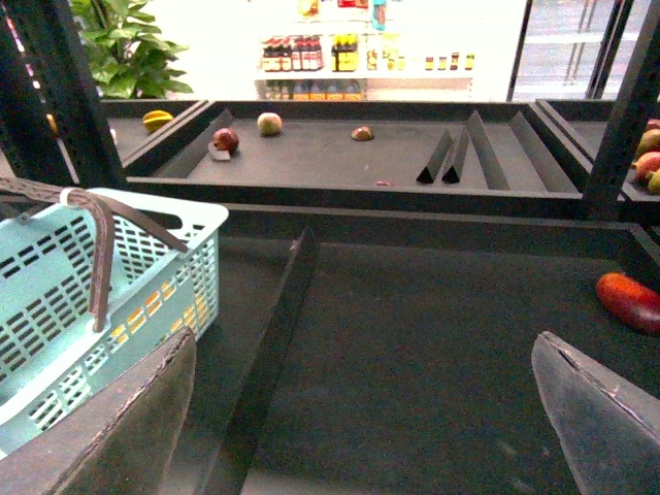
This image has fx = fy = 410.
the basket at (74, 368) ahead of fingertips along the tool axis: 19.1 cm.
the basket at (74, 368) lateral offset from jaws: Left by 24.1 cm.
